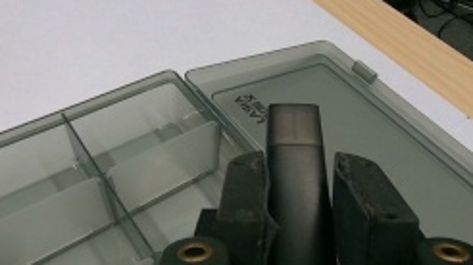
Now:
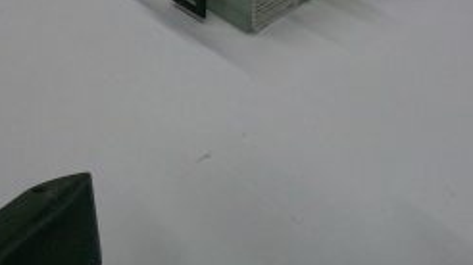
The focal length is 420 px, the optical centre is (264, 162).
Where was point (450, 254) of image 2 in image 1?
out of view
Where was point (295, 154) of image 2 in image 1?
out of view
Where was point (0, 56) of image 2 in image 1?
out of view
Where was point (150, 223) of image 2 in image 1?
out of view
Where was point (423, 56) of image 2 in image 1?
out of view
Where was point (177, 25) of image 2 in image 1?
out of view
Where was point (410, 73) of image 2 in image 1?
out of view
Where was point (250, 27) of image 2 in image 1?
out of view
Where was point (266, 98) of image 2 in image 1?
out of view
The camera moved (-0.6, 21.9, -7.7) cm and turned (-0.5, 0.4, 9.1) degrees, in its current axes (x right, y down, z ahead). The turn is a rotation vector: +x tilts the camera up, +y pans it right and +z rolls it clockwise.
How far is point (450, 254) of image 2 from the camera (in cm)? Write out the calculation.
Match in image 1: out of view, so can't triangulate
Depth ≈ 13.9 cm
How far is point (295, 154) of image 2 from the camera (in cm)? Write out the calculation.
Match in image 1: out of view, so can't triangulate
Depth ≈ 16.4 cm
